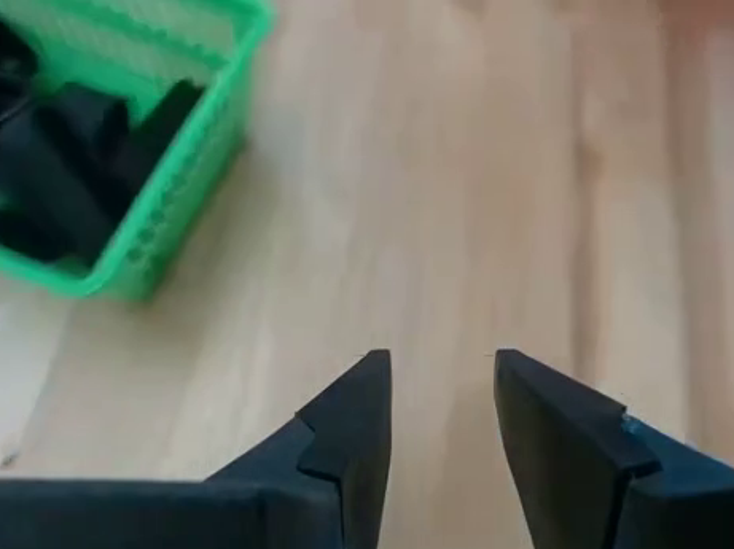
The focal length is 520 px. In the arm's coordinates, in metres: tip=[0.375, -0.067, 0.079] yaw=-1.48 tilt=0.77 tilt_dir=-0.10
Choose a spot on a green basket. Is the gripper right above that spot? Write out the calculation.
Green basket: at (124, 46)
Spot straight below the gripper: (385, 433)
Error right in the image ≈ -0.107 m
Error up in the image ≈ 0.139 m
Image right, in the arm's axes = (cos(yaw), sin(yaw)) = (cos(-1.48), sin(-1.48)) = (0.091, -0.996)
Image up, in the arm's axes = (-sin(yaw), cos(yaw)) = (0.996, 0.091)
Move = error right × image right + error up × image up = -0.107 × (0.091, -0.996) + 0.139 × (0.996, 0.091) = (0.129, 0.119) m
Goal = tip + move = (0.375, -0.067) + (0.129, 0.119) = (0.504, 0.052) m
Distance to move = √(0.129² + 0.119²) = 0.176 m
Lined up (within 0.02 m)? 0.176 ≥ 0.02, so no
